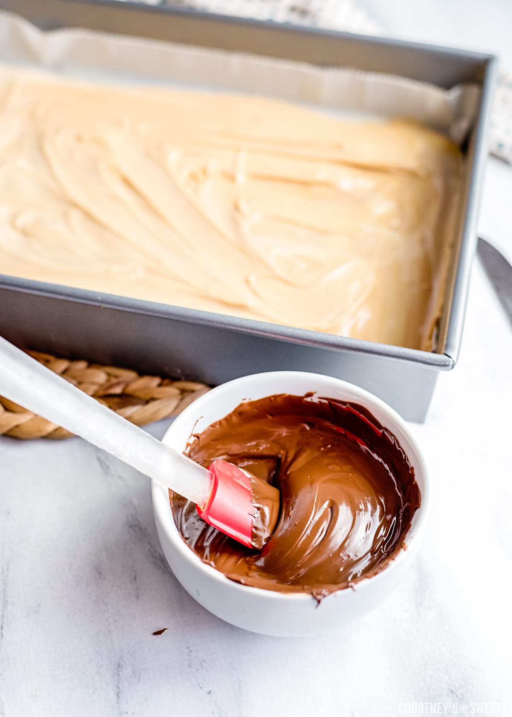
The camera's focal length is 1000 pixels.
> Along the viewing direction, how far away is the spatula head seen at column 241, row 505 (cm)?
39.4 centimetres or so.
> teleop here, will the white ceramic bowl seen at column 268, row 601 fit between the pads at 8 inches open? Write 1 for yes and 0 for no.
1
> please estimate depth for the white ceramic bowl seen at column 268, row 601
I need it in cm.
Approximately 36.0 centimetres.
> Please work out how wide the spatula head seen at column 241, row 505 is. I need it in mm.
My estimate is 27 millimetres.
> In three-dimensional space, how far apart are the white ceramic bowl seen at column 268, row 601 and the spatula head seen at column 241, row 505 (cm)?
4.6 centimetres
